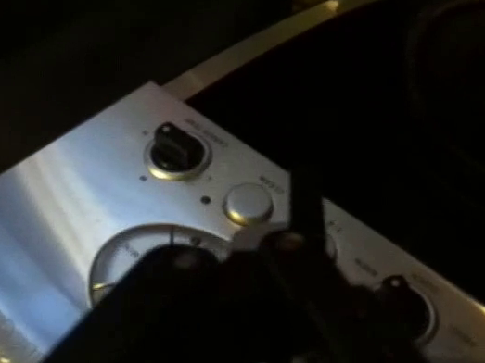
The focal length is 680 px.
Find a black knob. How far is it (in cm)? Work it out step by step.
Position in the image: (177, 150)
Edge pixels: (154, 139), (199, 166)
Apparent size = √((199 − 154)² + (166 − 139)²) = 52 px
Physical size ≈ 1.7 cm
Distance = focal length × physical size / apparent size = 680 × 1.7 / 52 = 22.2 cm
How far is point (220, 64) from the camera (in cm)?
30.4
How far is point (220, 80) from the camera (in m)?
0.295
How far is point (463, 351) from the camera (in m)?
0.180
